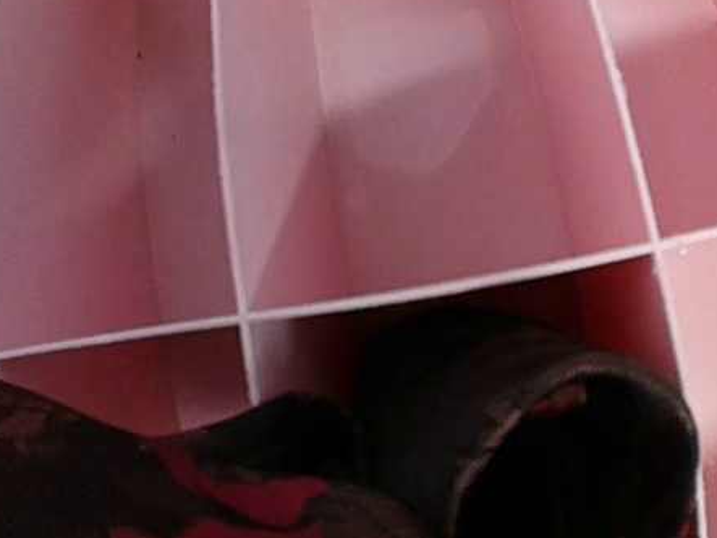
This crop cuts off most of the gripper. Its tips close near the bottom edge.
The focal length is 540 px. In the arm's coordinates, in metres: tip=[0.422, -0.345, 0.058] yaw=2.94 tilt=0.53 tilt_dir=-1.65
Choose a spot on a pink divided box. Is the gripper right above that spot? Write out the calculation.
Pink divided box: at (243, 104)
Going straight down, the gripper lands at: (451, 465)
Offset right in the picture ≈ -0.031 m
Offset up in the picture ≈ 0.075 m
Picture right, in the arm's axes = (cos(yaw), sin(yaw)) = (cos(2.94), sin(2.94)) = (-0.980, 0.200)
Picture up, in the arm's axes = (-sin(yaw), cos(yaw)) = (-0.200, -0.980)
Move = offset right × picture right + offset up × picture up = -0.031 × (-0.980, 0.200) + 0.075 × (-0.200, -0.980) = (0.015, -0.080) m
New position = tip + move = (0.422, -0.345) + (0.015, -0.080) = (0.437, -0.425) m
Distance to move = √(0.015² + (-0.080)²) = 0.081 m
Lined up (within 0.02 m)? 0.081 ≥ 0.02, so no
